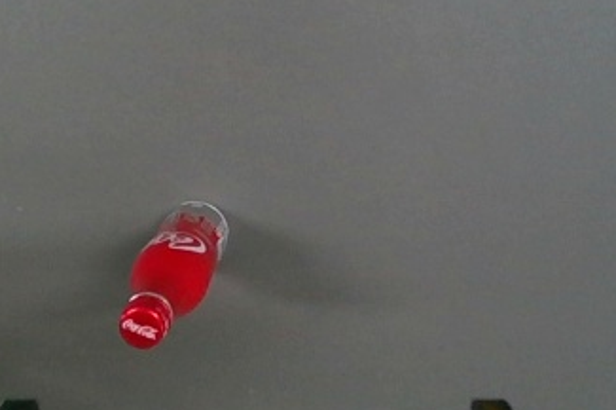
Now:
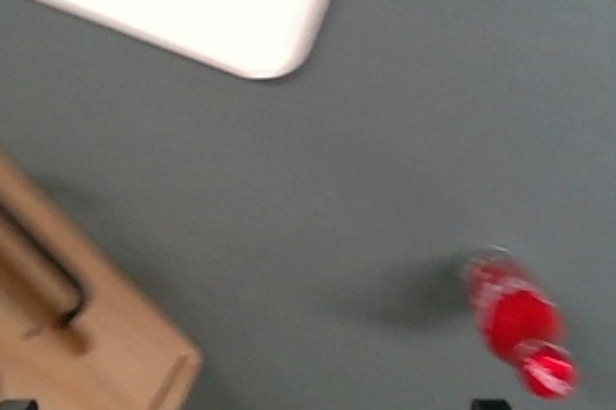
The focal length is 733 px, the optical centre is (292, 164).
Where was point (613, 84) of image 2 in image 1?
[226, 8]
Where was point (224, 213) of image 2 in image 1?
out of view
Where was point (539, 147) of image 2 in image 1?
[184, 93]
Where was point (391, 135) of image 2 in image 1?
[46, 133]
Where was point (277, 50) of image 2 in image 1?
out of view
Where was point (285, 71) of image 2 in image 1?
out of view
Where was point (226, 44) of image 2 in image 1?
out of view
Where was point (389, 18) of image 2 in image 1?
out of view
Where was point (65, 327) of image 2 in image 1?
out of view
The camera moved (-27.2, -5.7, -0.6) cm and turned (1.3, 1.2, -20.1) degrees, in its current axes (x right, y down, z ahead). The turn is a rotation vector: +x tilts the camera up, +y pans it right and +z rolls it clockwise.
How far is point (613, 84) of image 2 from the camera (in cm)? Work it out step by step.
Match in image 1: (226, 8)
Lens distortion: small
With the camera's turn undone = (226, 8) rotated by (-1.3, -1.2, 20.1) degrees = (266, 9)
Shift in x = 266 − 613 = -347 px
Pixels from centre = 266 − 292 = -26 px
Depth = (focal length × move right − pixels from centre × move ahead) ÷ shift = (733 × (-27.2) − (-26) × (-0.6)) ÷ (-347) = (-19937.6 − 15.6) ÷ (-347) = -19953.2 ÷ (-347) = 57.5 cm
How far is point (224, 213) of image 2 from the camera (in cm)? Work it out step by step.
Match in image 1: out of view, so can't triangulate
Depth ≈ 61.3 cm
